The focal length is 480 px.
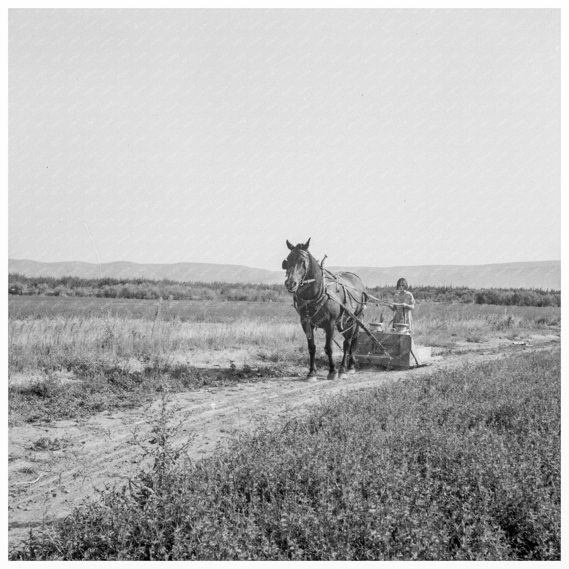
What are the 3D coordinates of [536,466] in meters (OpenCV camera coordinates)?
(2.25, 1.62, 4.29)

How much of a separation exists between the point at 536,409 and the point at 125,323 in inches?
477

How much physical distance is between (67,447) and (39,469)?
656mm

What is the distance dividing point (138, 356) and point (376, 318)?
467 inches

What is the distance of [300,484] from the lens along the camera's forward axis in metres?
4.02

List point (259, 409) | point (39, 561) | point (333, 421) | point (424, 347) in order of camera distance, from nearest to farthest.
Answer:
point (39, 561) < point (333, 421) < point (259, 409) < point (424, 347)

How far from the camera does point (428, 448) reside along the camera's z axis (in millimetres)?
4738

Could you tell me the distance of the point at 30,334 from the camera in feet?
38.5

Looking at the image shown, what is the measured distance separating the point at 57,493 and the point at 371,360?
335 inches

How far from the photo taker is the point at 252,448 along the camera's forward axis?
188 inches

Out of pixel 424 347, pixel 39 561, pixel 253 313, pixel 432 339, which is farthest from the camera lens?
pixel 253 313

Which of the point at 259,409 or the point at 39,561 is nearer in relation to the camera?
the point at 39,561

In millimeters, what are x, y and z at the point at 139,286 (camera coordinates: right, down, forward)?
(-15935, 167, 52688)

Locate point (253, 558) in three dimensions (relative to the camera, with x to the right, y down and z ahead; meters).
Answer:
(-0.20, 1.73, 3.05)

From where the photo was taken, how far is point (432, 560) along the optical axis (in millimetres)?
2998

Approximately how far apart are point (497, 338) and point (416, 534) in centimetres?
1843

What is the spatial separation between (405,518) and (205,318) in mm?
21857

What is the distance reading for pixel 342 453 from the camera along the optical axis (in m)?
4.53

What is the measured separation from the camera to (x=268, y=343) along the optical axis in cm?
1486

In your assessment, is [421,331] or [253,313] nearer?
[421,331]

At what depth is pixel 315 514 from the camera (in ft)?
11.4

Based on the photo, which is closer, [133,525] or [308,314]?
[133,525]

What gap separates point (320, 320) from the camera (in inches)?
407
